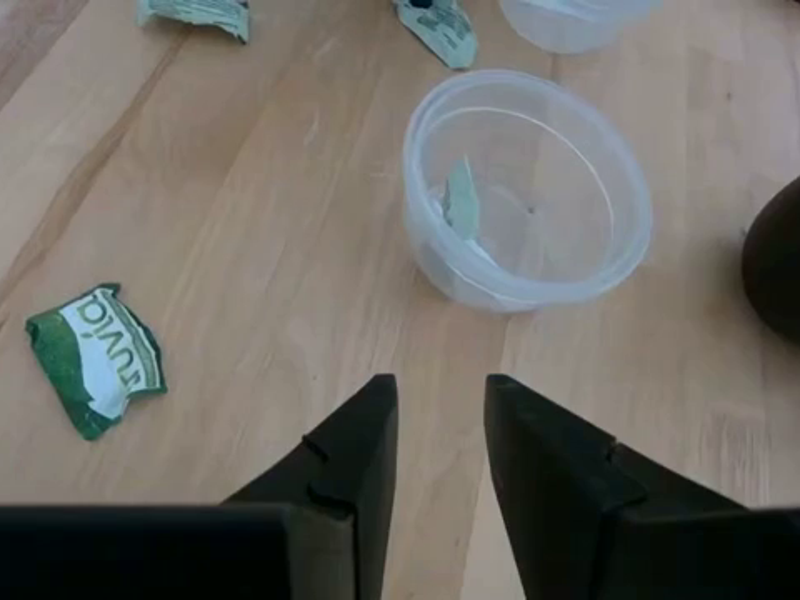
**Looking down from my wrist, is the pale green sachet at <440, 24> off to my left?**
nope

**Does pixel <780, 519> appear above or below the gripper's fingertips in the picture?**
below

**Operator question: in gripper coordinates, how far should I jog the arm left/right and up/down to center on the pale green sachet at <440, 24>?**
0.019 m to the right; 0.098 m up

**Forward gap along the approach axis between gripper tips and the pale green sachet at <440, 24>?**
0.245 m

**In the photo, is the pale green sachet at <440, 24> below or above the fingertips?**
above

